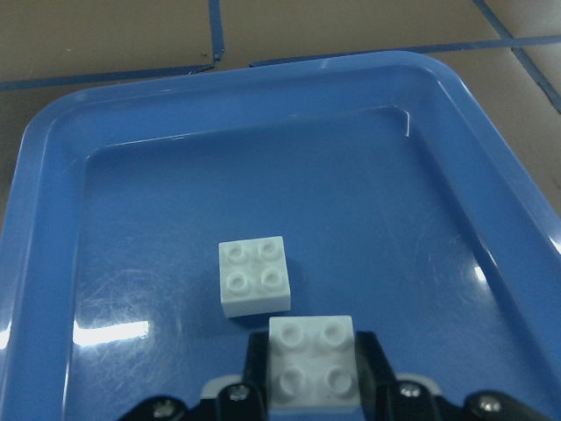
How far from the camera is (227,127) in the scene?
0.883 feet

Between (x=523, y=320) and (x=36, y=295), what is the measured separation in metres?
0.231

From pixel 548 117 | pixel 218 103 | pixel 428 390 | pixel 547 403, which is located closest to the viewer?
pixel 428 390

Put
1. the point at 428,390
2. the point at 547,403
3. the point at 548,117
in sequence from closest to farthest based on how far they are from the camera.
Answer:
the point at 428,390 < the point at 547,403 < the point at 548,117

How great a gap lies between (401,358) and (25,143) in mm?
228

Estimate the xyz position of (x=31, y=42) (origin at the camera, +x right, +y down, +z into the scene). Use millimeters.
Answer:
(-198, -134, 321)

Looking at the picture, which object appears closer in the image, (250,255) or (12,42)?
(250,255)

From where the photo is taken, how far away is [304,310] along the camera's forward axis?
201 millimetres

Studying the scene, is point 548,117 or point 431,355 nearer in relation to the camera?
point 431,355

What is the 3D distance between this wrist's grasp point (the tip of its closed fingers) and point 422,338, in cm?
6.3

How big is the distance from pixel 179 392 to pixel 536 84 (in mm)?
318

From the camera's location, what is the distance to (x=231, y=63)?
0.315 meters

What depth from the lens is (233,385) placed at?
11.5 cm

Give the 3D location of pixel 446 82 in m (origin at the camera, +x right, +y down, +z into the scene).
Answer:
(0.102, -0.080, 0.252)

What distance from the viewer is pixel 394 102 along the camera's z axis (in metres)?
0.279

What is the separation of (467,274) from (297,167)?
11.3 centimetres

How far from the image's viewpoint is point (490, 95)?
296 mm

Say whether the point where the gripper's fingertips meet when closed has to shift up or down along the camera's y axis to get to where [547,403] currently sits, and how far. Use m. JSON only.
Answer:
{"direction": "down", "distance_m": 0.026}

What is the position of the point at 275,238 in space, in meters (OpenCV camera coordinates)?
(-0.003, 0.013, 0.201)

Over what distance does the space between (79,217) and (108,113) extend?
0.066 m

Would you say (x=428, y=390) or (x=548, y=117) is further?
(x=548, y=117)

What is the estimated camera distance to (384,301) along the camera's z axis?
20.3cm

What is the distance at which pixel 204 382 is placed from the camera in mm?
180

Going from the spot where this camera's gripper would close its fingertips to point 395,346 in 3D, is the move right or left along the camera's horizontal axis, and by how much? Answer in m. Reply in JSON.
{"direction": "right", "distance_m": 0.041}

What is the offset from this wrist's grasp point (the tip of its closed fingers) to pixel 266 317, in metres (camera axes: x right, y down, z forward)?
(-0.020, -0.006, 0.038)

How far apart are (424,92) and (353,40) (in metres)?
0.102

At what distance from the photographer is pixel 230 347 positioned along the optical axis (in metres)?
0.190
